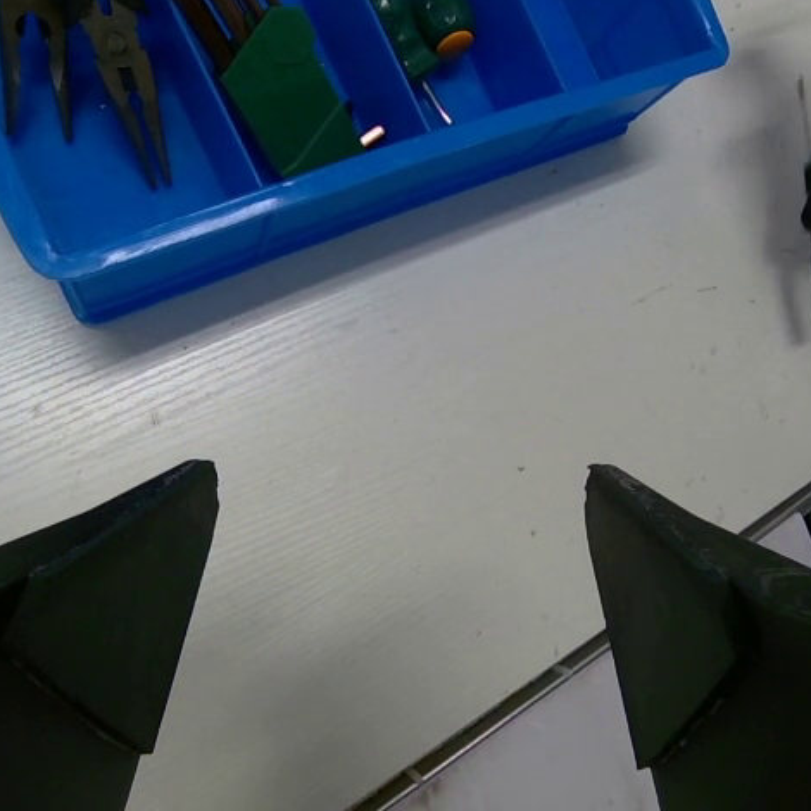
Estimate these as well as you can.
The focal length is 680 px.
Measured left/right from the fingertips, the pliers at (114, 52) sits 12.3 centimetres to the left.
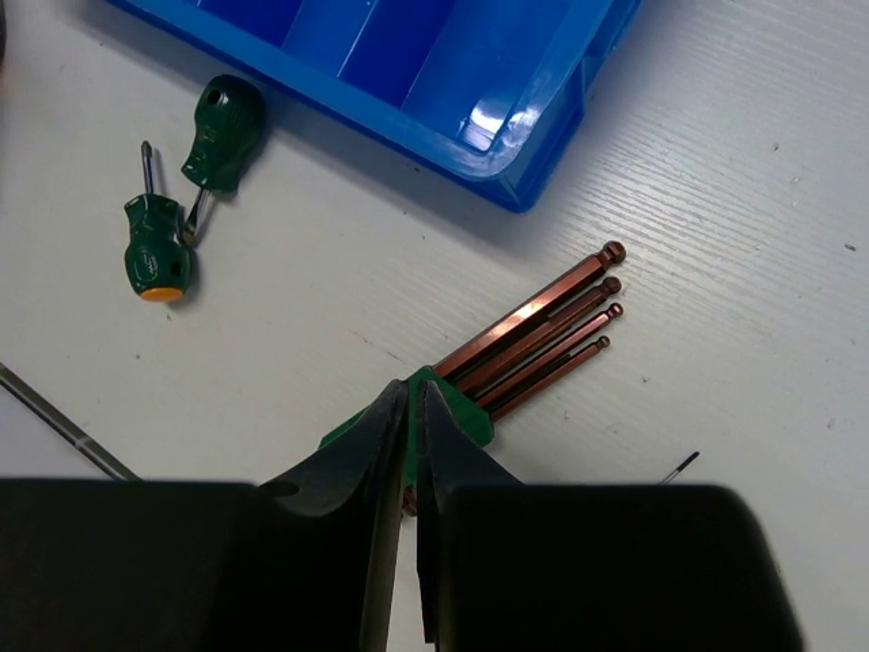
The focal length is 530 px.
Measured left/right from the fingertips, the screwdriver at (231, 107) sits 10.2 centimetres to the left.
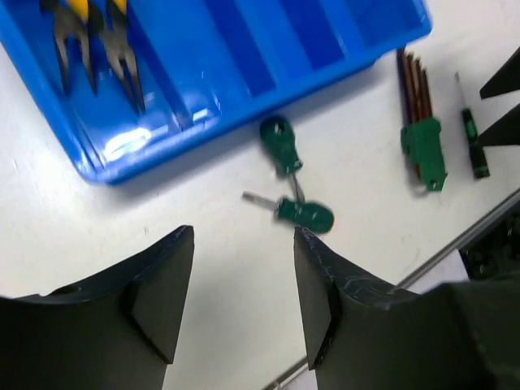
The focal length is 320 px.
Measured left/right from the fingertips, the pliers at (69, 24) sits 13.8 centimetres to the left.
